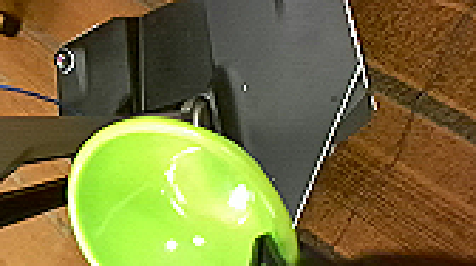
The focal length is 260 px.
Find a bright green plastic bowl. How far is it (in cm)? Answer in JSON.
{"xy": [174, 199], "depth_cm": 16.4}
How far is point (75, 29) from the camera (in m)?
0.941
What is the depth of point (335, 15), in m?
0.386
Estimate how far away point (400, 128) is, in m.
0.618
